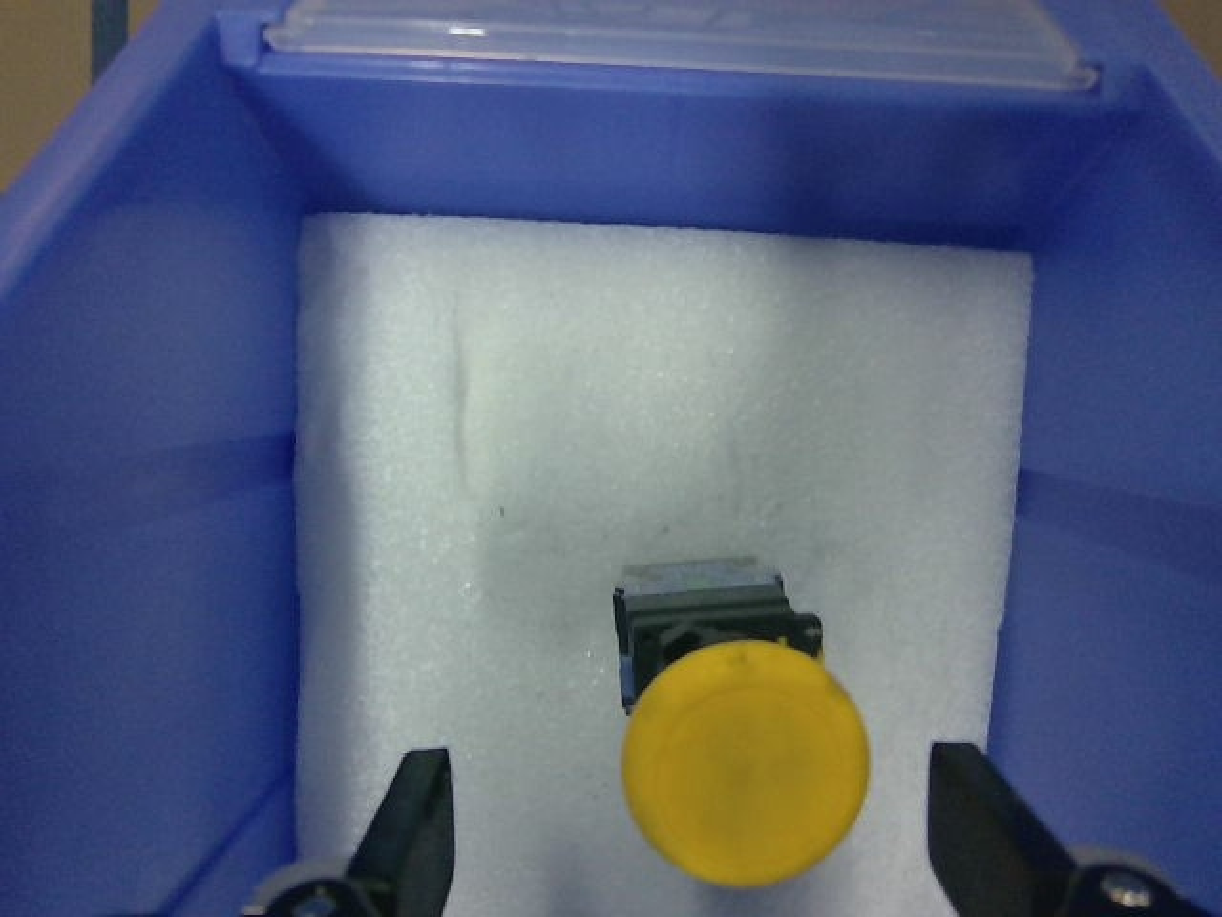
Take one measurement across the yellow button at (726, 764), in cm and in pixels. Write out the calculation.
Physical span ~ 3.9 cm
Opposite edges: (623, 764), (867, 764)
Apparent span = 867 - 623 = 244 px
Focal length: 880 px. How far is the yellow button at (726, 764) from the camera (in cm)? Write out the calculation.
Distance from the camera = focal length * physical span / apparent span = 880 * 3.9 / 244 = 14.1 cm
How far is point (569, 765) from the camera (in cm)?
21.2
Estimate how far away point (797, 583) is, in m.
0.212
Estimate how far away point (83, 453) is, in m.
0.148
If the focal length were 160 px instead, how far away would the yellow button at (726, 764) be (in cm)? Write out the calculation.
Distance from the camera = focal length * physical span / apparent span = 160 * 3.9 / 244 = 2.6 cm
